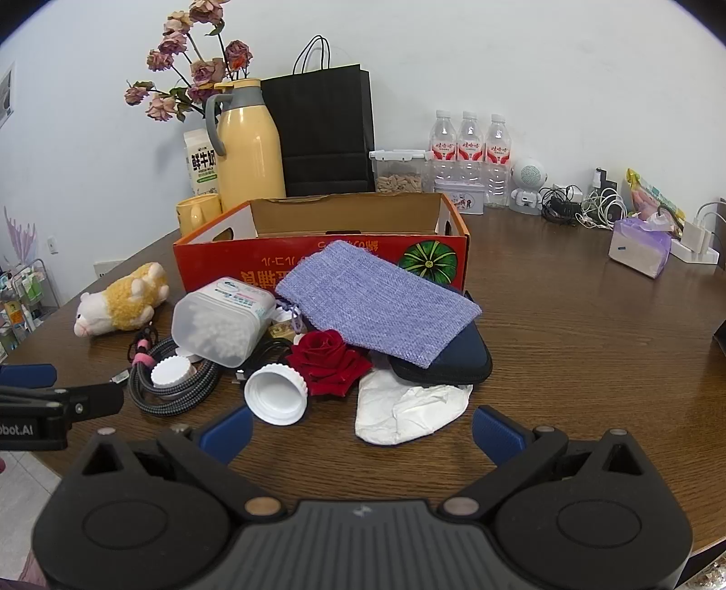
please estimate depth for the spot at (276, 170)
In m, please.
roughly 0.611 metres

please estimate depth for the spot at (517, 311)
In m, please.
roughly 0.322 metres

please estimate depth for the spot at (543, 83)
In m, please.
roughly 0.551 metres

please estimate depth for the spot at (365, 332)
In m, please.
roughly 0.240 metres

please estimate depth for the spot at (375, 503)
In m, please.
roughly 0.057 metres

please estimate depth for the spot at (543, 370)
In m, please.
roughly 0.246 metres

